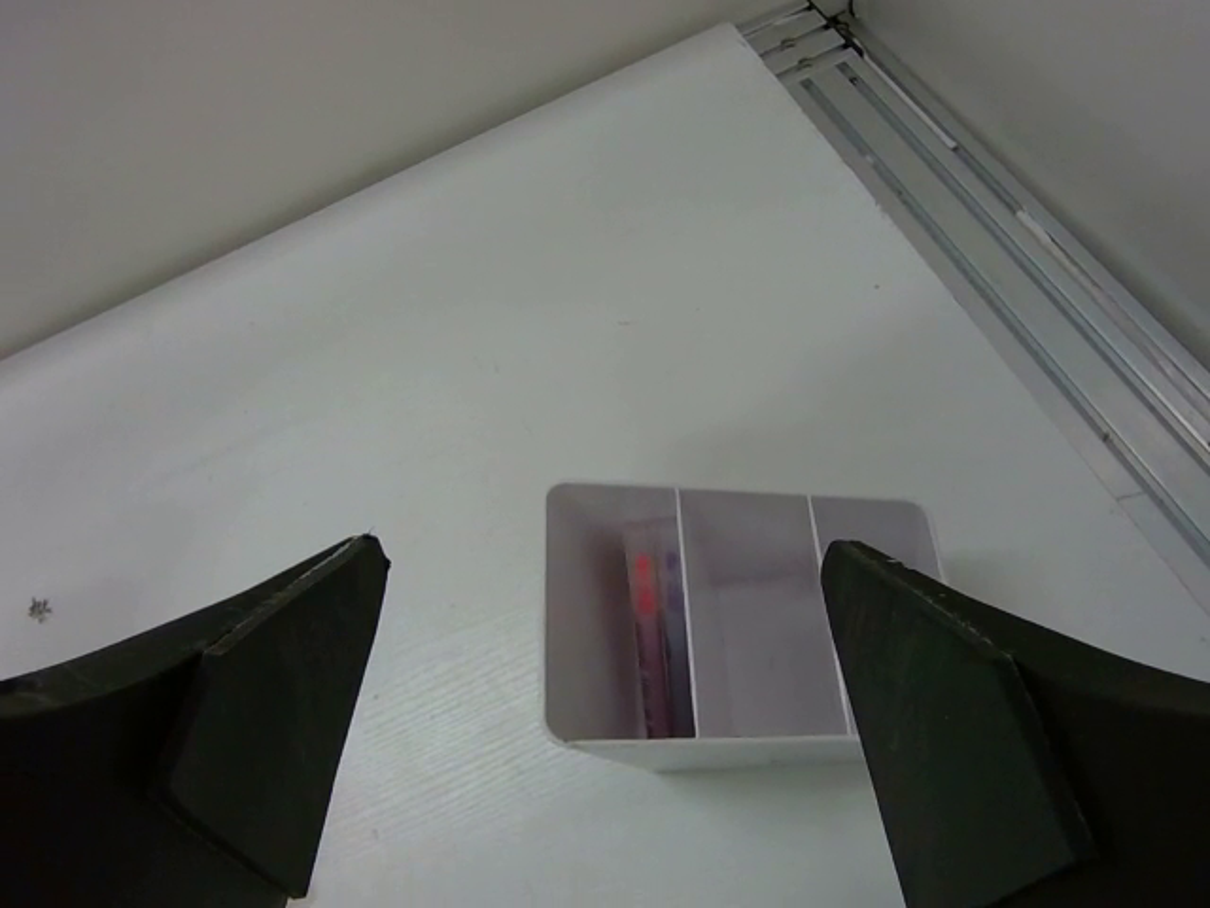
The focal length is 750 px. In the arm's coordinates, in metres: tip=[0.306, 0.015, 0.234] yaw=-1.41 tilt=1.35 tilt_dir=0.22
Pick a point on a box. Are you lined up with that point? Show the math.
Box: pixel (766, 689)
Where the gripper would land if it went straight down: (695, 680)
Error right in the picture ≈ 0.020 m
Error up in the picture ≈ 0.014 m
Picture right, in the arm's axes = (cos(yaw), sin(yaw)) = (cos(-1.41), sin(-1.41)) = (0.160, -0.987)
Picture up, in the arm's axes = (-sin(yaw), cos(yaw)) = (0.987, 0.160)
Move = error right * picture right + error up * picture up = 0.020 * (0.160, -0.987) + 0.014 * (0.987, 0.160) = (0.017, -0.018) m
Goal = tip + move = (0.306, 0.015) + (0.017, -0.018) = (0.323, -0.003) m
Distance to move = sqrt(0.017^2 + (-0.018)^2) = 0.025 m
Lined up (within 0.02 m)? 0.025 >= 0.02, so no
